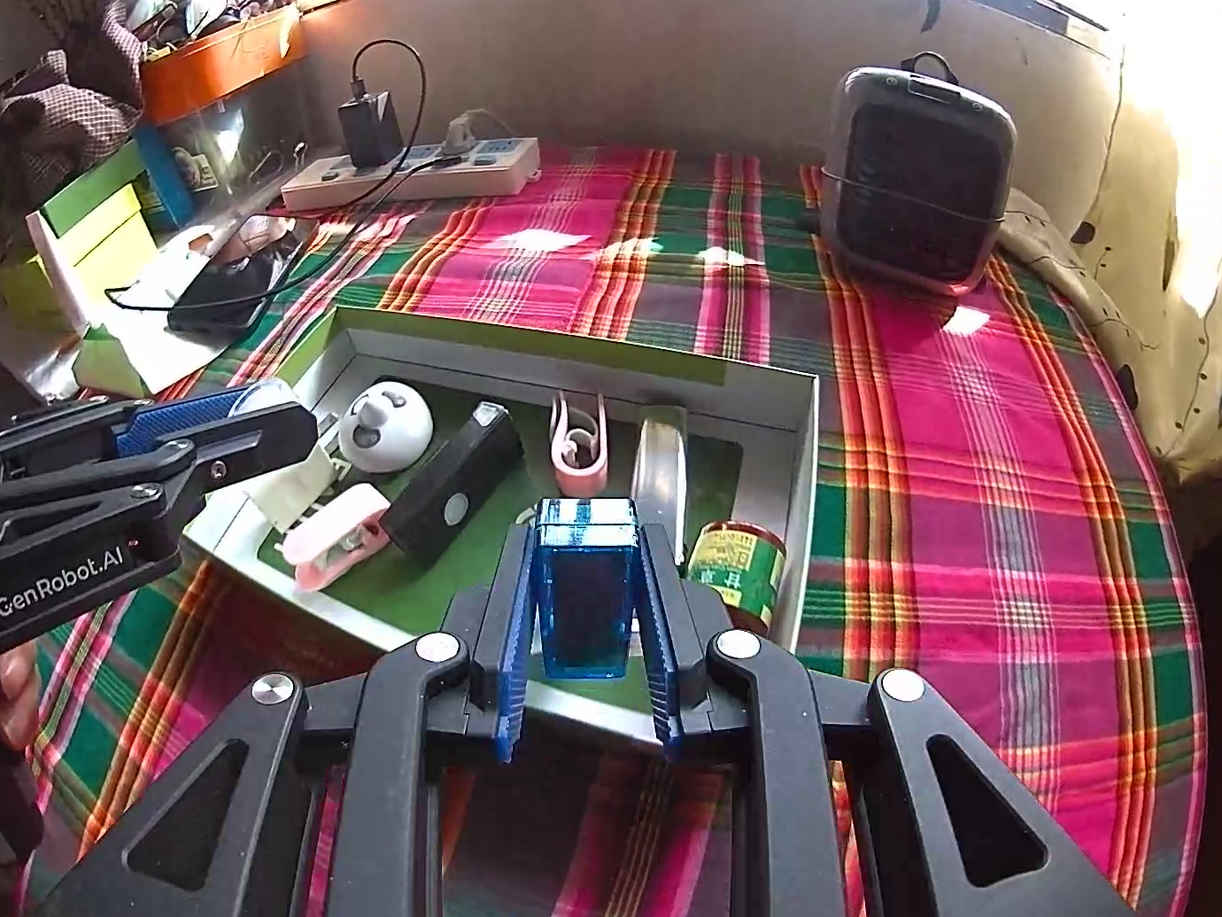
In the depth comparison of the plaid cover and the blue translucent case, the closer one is the blue translucent case.
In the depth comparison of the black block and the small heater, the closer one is the black block.
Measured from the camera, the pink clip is 22.3 cm away.
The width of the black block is 2.8 cm.
